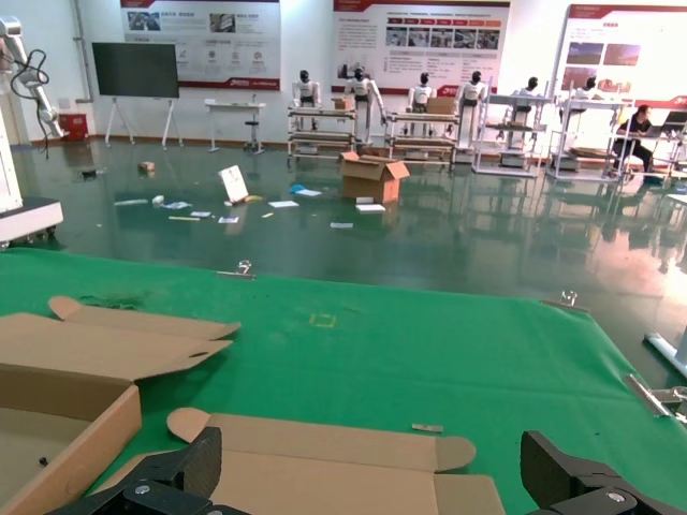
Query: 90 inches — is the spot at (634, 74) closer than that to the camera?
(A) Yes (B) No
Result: B
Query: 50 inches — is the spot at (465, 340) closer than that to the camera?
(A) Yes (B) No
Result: A
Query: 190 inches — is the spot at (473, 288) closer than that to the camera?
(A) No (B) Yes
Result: B
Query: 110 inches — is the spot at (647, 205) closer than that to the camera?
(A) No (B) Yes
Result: A
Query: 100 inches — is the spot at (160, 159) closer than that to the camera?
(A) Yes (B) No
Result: B
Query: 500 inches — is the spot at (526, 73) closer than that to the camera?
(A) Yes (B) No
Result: A
